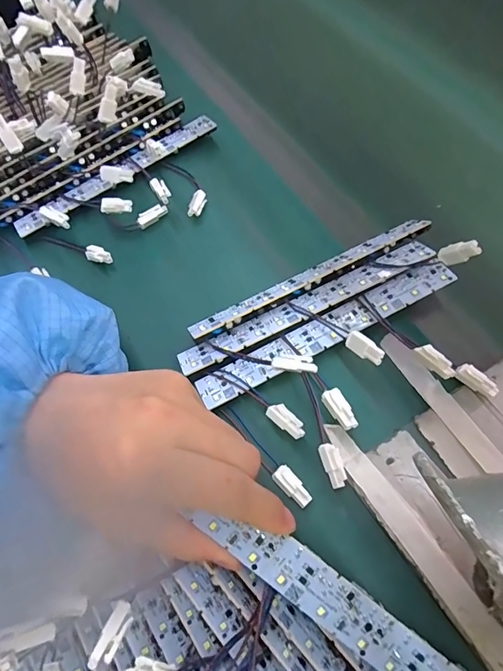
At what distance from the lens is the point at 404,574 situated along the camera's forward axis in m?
0.240

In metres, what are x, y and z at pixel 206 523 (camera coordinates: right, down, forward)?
(-0.022, 0.089, 0.208)

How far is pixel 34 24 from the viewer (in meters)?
0.379

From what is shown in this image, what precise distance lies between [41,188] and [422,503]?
1.234ft

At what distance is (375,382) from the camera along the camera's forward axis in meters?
0.288

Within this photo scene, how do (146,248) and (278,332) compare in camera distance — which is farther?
(146,248)

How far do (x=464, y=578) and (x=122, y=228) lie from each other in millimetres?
333

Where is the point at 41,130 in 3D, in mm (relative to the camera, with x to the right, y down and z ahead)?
(-179, -175, 372)

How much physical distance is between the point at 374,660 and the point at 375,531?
0.062 metres

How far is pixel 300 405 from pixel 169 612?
0.137m

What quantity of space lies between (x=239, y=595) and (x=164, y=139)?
0.355m

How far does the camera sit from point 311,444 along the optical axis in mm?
276

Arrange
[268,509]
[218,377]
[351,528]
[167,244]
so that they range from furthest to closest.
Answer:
[167,244]
[218,377]
[351,528]
[268,509]

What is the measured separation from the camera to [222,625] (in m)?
0.221

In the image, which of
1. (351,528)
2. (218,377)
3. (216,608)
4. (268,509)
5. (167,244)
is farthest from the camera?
(167,244)

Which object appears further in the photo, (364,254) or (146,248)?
(146,248)

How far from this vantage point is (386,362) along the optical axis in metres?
0.294

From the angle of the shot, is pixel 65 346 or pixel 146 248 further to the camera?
pixel 146 248

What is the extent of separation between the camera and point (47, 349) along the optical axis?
0.231 meters

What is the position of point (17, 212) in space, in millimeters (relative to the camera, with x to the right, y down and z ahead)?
(-195, -102, 365)

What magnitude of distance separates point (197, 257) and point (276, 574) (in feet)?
0.782

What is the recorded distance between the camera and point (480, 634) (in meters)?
0.223

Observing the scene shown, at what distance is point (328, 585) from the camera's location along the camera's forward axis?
0.207 meters
